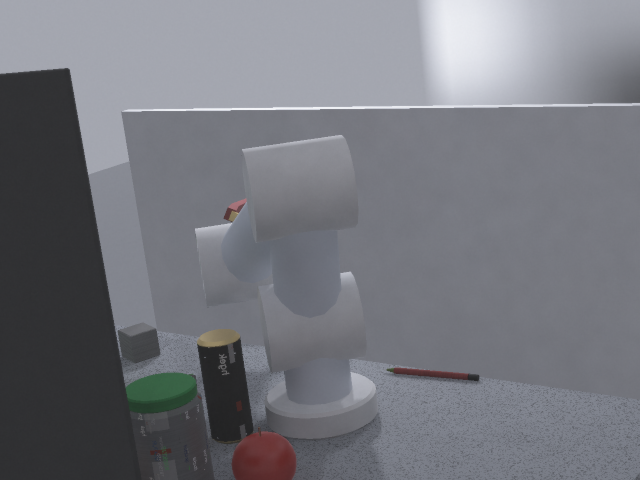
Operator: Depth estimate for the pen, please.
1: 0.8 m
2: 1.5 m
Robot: 2
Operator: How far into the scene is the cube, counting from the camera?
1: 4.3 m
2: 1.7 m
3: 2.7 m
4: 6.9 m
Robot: 2
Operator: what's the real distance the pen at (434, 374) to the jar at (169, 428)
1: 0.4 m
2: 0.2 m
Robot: 1
